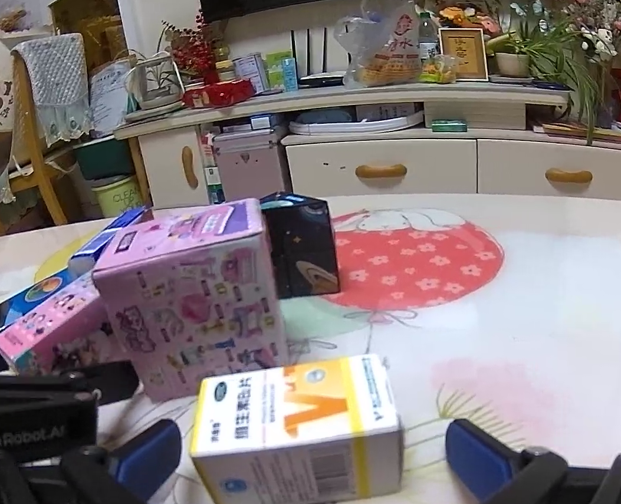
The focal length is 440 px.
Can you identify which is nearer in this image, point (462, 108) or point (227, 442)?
point (227, 442)

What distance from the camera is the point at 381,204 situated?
0.345 metres

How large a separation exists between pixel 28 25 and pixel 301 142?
1.445 m

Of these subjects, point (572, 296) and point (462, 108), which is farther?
point (462, 108)

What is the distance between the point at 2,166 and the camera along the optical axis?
1316mm

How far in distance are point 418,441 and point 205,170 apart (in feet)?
4.122

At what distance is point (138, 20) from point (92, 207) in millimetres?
778

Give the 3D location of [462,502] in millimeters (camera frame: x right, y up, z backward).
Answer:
(49, -78, -117)

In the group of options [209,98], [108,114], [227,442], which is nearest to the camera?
[227,442]

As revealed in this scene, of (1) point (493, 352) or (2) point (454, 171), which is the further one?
(2) point (454, 171)

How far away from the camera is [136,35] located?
141.4cm

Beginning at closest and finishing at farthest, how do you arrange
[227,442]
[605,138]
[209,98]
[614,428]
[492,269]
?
[227,442] → [614,428] → [492,269] → [605,138] → [209,98]

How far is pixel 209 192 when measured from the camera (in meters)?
1.339

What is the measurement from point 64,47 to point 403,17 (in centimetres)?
115.0

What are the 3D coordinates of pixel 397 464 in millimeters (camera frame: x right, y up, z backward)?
(26, -62, -116)

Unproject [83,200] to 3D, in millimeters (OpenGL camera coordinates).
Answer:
(-949, 245, -1671)

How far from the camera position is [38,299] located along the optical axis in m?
0.238

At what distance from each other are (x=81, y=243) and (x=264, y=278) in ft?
0.996

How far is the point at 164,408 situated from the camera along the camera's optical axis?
0.175 metres

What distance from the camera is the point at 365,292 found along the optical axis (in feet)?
0.770

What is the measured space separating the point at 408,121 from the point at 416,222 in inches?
35.32

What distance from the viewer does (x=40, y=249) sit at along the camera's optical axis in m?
0.401

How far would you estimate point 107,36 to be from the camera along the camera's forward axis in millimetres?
1460
